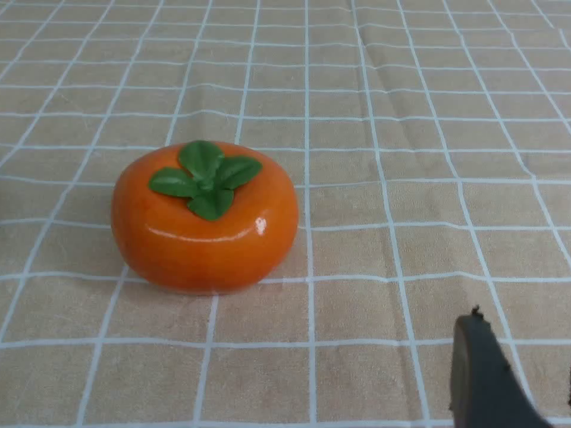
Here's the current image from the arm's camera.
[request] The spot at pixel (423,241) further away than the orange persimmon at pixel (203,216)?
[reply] Yes
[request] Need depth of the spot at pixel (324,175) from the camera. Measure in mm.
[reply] Approximately 348 mm
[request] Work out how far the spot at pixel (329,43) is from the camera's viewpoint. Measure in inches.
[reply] Approximately 19.3 in
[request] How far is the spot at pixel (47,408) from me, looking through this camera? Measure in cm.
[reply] Approximately 23.2 cm
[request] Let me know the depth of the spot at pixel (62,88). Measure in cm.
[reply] Approximately 43.1 cm
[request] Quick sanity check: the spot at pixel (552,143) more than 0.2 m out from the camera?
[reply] Yes
